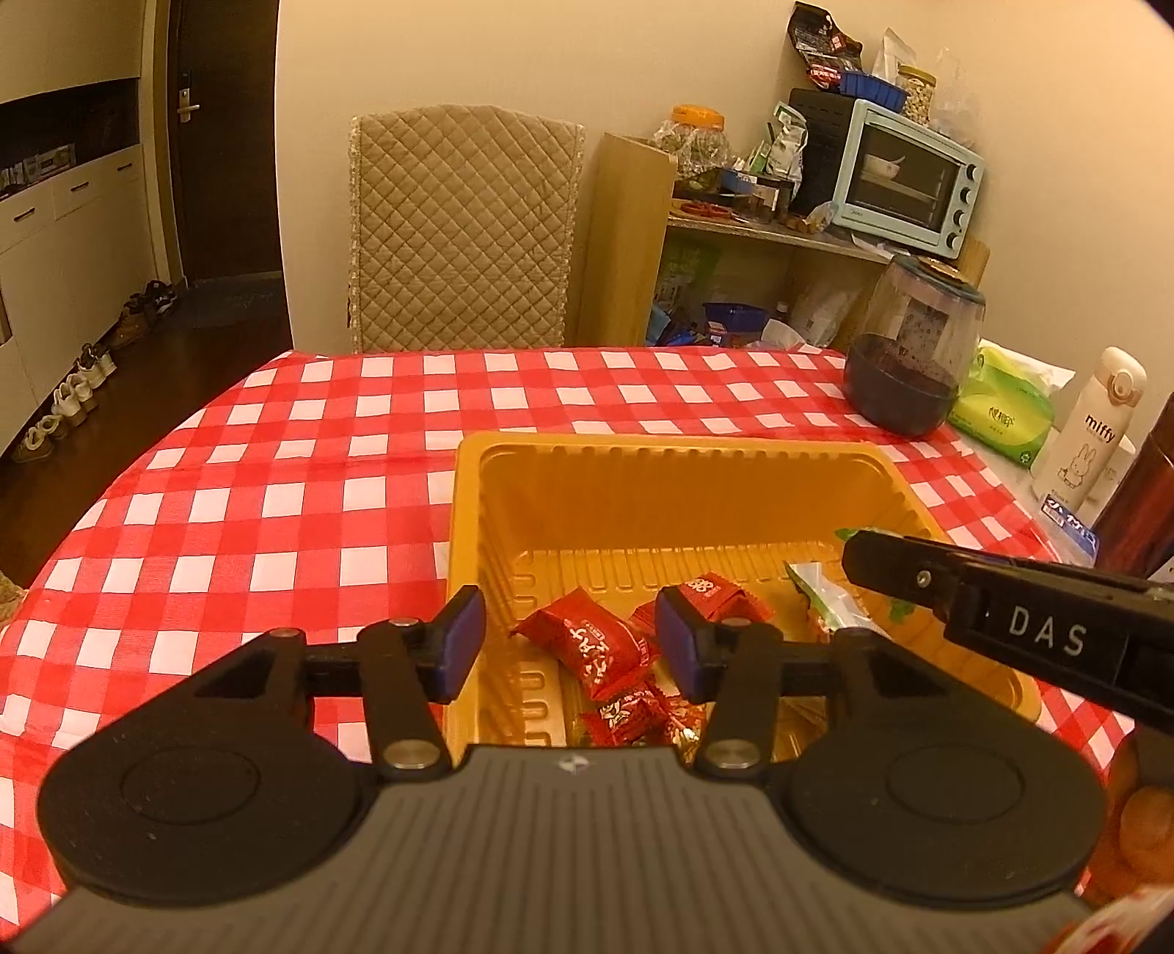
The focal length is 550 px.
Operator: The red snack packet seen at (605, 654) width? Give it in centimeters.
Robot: 3.3 cm
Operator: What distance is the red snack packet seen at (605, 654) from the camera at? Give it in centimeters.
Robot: 23.5 cm
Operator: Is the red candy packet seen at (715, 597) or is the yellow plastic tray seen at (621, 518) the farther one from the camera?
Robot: The yellow plastic tray
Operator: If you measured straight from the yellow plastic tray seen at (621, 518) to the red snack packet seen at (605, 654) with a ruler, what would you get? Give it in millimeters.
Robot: 99 mm
